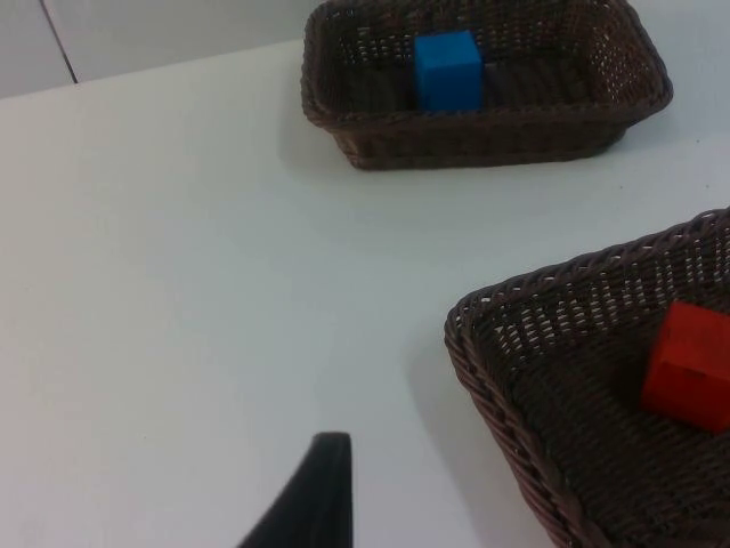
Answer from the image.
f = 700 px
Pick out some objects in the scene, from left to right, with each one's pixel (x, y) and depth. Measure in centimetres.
- blue cube: [448, 66], 58.5 cm
- brown wicker basket: [553, 360], 45.9 cm
- brown wicker basket: [566, 79], 65.9 cm
- red cube: [688, 380], 39.9 cm

